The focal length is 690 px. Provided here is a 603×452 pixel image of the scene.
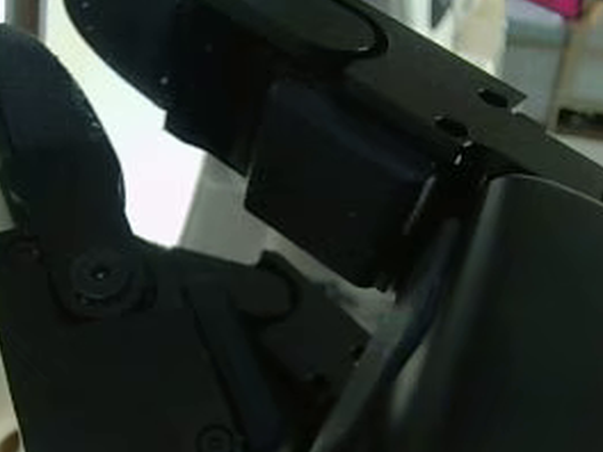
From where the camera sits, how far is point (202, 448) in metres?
0.073

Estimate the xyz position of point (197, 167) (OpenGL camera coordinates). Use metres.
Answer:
(-0.090, 0.049, -0.605)

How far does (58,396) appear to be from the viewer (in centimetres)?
7.4

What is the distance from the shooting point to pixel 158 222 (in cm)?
56.3

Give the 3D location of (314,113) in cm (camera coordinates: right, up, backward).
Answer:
(0.2, 1.5, -9.9)

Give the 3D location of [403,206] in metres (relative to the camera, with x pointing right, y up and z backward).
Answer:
(0.014, 0.003, -0.098)

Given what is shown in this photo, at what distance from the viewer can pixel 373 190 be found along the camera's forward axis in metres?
0.099

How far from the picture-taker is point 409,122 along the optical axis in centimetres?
9.6

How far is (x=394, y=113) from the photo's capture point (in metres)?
0.097

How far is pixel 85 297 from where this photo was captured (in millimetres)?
78

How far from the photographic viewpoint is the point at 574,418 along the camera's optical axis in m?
0.060

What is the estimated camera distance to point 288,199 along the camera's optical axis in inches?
4.15
